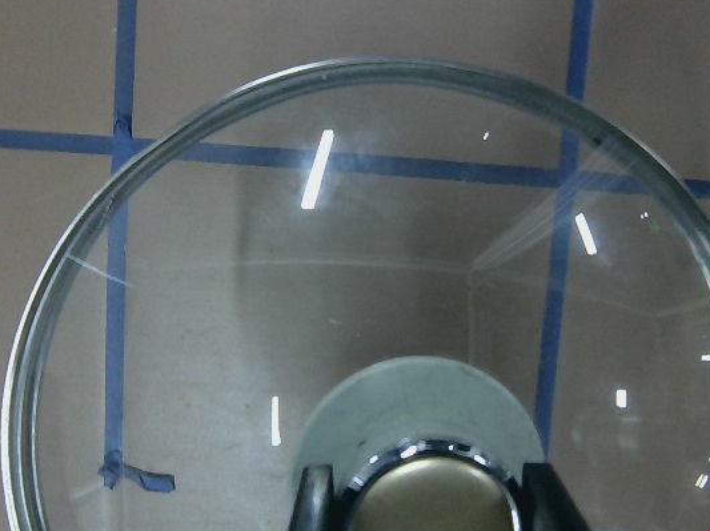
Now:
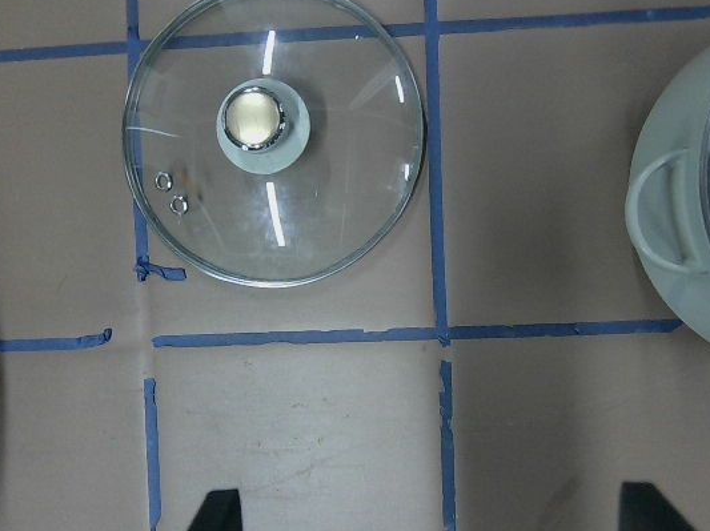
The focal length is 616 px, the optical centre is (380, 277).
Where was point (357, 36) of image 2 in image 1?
[461, 177]
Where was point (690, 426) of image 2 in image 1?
out of view
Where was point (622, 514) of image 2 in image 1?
on the gripper
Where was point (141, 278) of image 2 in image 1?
[110, 486]
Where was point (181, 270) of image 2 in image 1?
[169, 478]
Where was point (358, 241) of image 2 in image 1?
hidden
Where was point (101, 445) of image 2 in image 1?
out of view
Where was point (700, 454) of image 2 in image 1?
out of view
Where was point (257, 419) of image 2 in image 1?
out of view
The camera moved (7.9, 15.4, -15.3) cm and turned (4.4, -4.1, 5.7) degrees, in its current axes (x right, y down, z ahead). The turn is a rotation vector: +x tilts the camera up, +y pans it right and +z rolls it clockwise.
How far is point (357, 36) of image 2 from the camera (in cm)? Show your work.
In image 1: (461, 177)
Lens distortion: small
With the camera's turn undone = (461, 177) rotated by (-4.4, 4.1, -5.7) degrees = (497, 214)
Parallax in y = 214 - 36 = 178 px
Pixels from centre = 214 - 277 = -63 px
Depth = (focal length · move down - pixels from centre · move ahead) / parallax = (616 · 15.4 - (-63) · (-15.3)) / 178 = (9486.4 - 963.9) / 178 = 8522.5 / 178 = 47.9 cm
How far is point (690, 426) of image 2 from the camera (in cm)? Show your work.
In image 1: out of view, so can't triangulate
Depth by eye ≈ 47.3 cm
